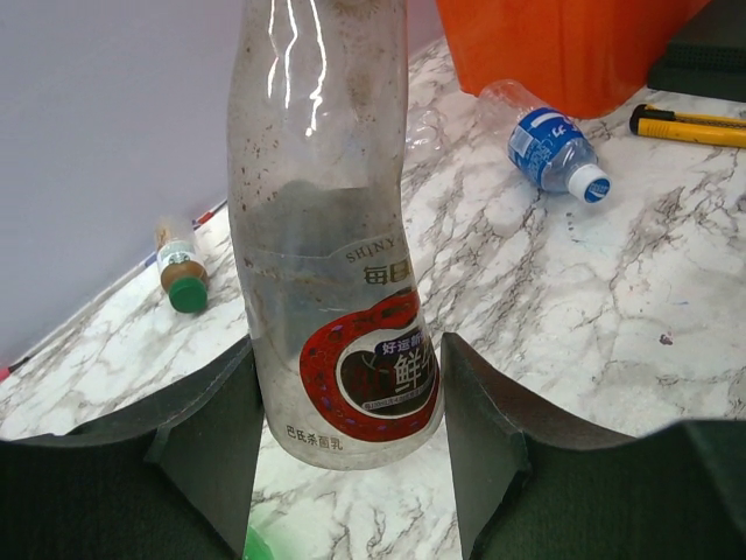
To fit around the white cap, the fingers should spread three centimetres.
